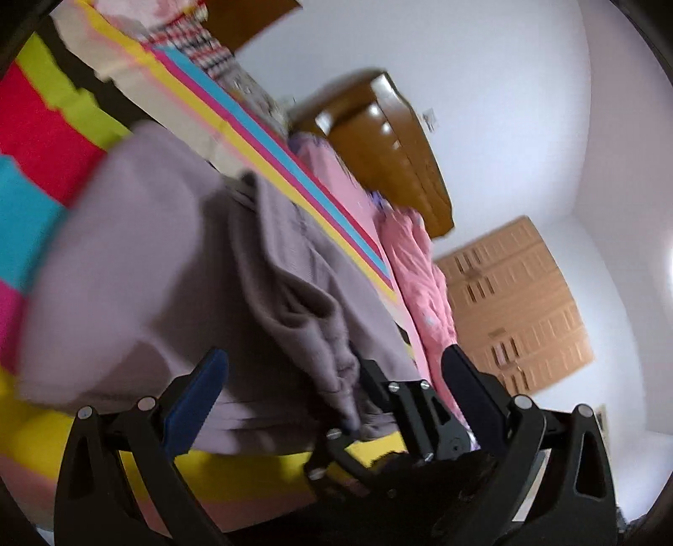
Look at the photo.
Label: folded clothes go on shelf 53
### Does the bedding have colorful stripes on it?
Yes, it does.

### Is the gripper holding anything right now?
Not clearly; its jaws are open around greyish-purple cloth.

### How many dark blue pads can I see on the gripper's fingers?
There are two dark blue pads.

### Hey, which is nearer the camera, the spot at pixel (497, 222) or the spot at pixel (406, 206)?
spot at pixel (406, 206)

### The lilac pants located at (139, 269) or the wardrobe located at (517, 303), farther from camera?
wardrobe

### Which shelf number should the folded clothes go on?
Shelf 53

